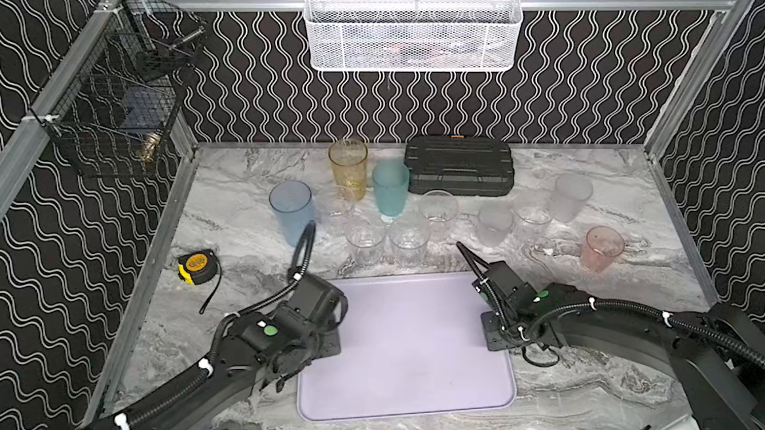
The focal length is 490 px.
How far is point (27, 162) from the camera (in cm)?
68.3
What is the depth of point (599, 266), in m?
1.003
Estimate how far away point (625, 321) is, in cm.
55.4
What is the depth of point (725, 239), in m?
0.989
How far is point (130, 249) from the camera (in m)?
1.019
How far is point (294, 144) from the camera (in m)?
1.261
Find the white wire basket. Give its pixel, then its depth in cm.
(397, 29), 61.5 cm
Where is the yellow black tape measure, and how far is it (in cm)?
(196, 266), 97.5 cm
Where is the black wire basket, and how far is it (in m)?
(113, 103), 0.952 m
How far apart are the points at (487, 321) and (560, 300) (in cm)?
20.2
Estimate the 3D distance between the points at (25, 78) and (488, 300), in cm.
76.8
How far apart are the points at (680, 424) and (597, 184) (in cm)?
68.4
